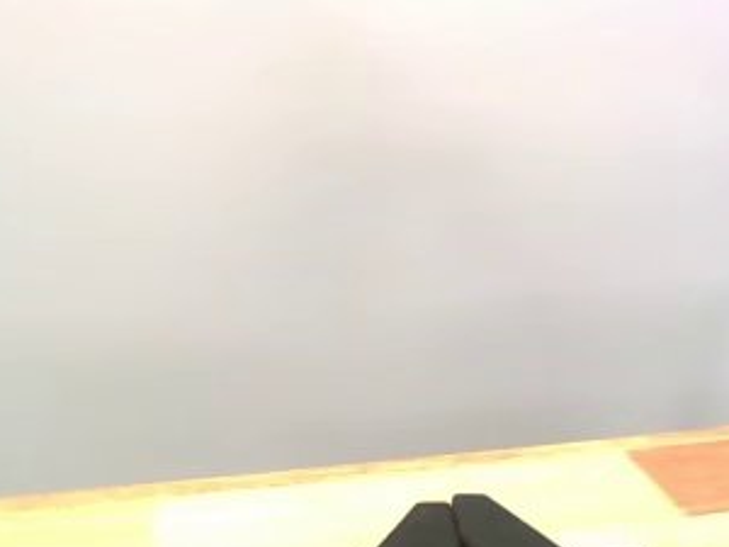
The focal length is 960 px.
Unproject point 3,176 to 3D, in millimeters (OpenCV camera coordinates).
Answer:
(-346, -92, 924)

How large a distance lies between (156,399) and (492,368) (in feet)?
1.233

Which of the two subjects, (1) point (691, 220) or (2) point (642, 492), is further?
(1) point (691, 220)

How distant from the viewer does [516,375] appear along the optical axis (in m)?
1.098

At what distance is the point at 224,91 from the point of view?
0.950 m

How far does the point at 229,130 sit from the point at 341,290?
0.668 feet

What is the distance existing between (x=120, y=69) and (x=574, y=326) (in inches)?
22.18

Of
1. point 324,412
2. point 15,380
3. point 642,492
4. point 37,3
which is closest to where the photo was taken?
point 642,492

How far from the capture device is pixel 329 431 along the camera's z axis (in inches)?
41.91

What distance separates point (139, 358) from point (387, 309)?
0.269 meters

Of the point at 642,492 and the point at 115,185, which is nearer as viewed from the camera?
the point at 642,492

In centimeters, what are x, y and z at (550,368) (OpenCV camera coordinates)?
(21.5, 11.1, 110.6)

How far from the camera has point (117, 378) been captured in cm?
99.6

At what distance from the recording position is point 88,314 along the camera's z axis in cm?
97.4

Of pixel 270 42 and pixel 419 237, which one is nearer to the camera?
pixel 270 42

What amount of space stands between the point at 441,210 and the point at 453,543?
946 mm

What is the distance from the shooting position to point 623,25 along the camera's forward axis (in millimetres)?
1017

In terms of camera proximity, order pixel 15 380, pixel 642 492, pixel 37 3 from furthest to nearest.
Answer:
pixel 15 380
pixel 37 3
pixel 642 492

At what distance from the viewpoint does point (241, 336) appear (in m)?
1.015

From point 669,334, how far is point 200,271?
0.552 m

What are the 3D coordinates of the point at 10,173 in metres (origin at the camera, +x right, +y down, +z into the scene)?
(-0.339, -0.094, 0.925)

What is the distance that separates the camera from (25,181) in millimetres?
929

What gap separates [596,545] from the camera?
44.9 cm
